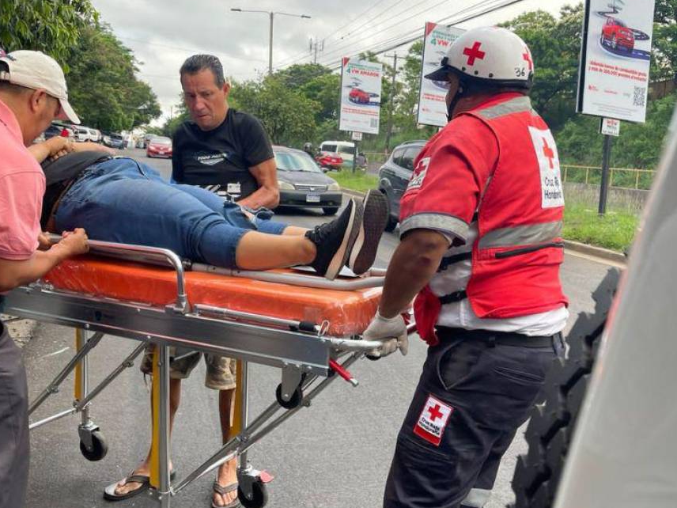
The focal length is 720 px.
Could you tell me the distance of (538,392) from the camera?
2.17 m

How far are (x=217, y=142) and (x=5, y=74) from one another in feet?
5.08

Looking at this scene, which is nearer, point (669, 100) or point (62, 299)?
point (62, 299)

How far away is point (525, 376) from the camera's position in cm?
217

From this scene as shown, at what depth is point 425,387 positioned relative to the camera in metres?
2.17

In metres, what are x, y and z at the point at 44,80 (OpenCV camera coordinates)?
(-1.00, -0.59, 2.47)

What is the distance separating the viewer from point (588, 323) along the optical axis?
2.19m

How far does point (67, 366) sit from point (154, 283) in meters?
1.22

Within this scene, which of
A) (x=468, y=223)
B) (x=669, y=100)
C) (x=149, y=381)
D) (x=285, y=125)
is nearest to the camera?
(x=468, y=223)

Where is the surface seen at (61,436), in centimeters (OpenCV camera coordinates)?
(-156, 103, 408)

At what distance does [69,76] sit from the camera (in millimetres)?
25273

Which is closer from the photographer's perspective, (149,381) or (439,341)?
(439,341)

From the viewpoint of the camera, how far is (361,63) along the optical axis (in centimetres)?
2960

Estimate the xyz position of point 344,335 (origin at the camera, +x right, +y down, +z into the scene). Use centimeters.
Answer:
(2, 26, 229)

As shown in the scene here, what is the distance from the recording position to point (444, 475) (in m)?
2.11

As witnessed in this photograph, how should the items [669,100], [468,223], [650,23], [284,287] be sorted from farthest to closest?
[669,100], [650,23], [284,287], [468,223]

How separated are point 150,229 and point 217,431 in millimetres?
1685

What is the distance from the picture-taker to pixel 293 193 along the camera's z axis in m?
15.7

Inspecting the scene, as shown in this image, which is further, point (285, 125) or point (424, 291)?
point (285, 125)

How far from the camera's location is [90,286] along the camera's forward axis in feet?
8.78

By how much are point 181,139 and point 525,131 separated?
2320 millimetres

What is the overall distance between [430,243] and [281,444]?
239 centimetres

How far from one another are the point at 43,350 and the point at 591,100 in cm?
1119
